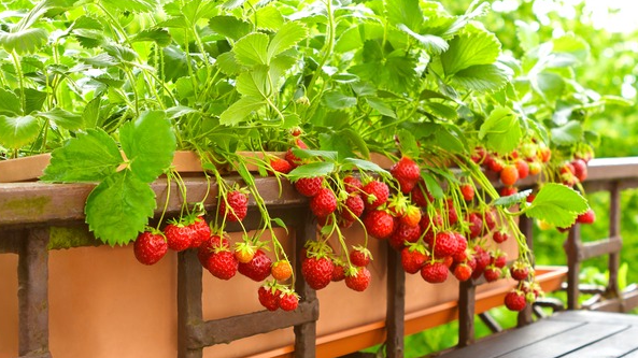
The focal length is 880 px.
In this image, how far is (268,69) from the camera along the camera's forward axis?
103 centimetres

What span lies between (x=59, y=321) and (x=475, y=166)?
736 millimetres

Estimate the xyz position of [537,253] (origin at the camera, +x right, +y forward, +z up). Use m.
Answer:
(1.23, 5.03, -0.42)

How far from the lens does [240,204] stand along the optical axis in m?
1.06

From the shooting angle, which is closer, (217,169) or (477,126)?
(217,169)

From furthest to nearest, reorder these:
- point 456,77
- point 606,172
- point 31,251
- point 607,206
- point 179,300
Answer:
1. point 607,206
2. point 606,172
3. point 456,77
4. point 179,300
5. point 31,251

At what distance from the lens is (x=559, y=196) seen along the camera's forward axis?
4.51 ft

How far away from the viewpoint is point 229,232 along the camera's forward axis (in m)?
1.18

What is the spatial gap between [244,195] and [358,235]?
14.6 inches

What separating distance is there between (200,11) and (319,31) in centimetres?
47

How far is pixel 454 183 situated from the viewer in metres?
1.42

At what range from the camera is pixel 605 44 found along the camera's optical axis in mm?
4751

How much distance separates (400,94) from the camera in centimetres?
133

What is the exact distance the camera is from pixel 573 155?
5.94 ft

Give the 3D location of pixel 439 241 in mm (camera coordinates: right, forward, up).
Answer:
(184, 1360, -96)

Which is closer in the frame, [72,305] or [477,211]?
[72,305]

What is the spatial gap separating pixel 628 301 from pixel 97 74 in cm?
164

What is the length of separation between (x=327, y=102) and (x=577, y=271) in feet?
3.60

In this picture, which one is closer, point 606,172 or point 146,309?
point 146,309

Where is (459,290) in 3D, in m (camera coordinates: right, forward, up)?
(0.27, 1.67, -0.21)

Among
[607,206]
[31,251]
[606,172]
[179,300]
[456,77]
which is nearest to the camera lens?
[31,251]

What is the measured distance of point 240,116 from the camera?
1021 millimetres

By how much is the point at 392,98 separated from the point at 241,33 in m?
0.32
